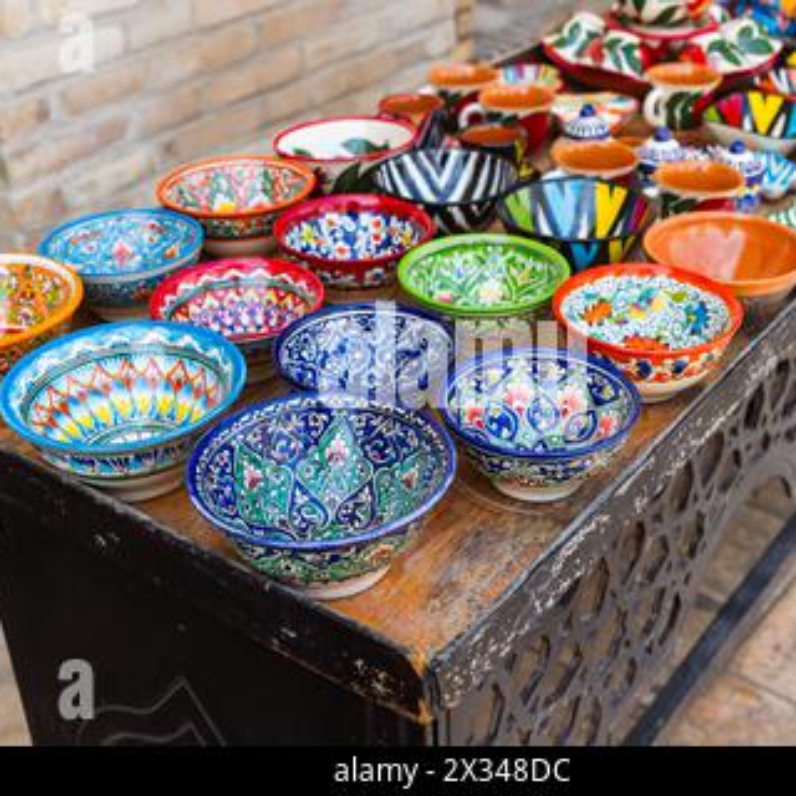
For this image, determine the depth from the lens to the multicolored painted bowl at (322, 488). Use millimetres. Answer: 1173 millimetres.
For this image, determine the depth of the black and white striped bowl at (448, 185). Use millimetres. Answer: 1436 millimetres.
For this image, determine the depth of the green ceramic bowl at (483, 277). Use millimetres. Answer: 1326 millimetres.
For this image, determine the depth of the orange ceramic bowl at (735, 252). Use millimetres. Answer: 1384 millimetres.
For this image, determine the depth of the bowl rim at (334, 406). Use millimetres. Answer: 1158 millimetres.
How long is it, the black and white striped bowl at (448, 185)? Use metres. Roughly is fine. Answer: 0.11 metres.
